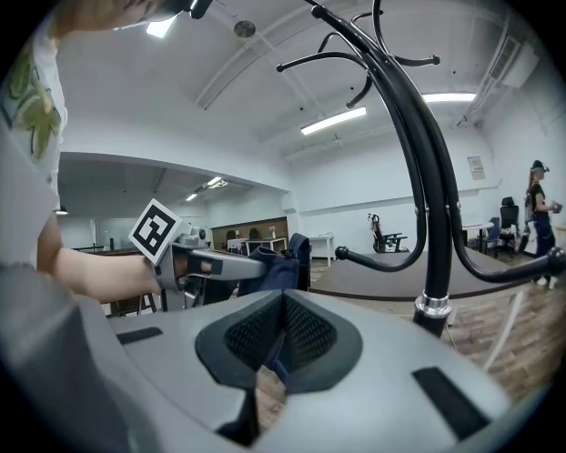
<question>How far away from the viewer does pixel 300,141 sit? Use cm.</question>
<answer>325.6 centimetres</answer>
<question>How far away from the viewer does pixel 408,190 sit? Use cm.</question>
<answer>237.4 centimetres</answer>
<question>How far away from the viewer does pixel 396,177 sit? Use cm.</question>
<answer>250.4 centimetres</answer>
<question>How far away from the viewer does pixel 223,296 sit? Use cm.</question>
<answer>21.2 centimetres</answer>
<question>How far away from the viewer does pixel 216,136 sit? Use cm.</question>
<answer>222.7 centimetres</answer>
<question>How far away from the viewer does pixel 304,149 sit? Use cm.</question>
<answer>345.2 centimetres</answer>
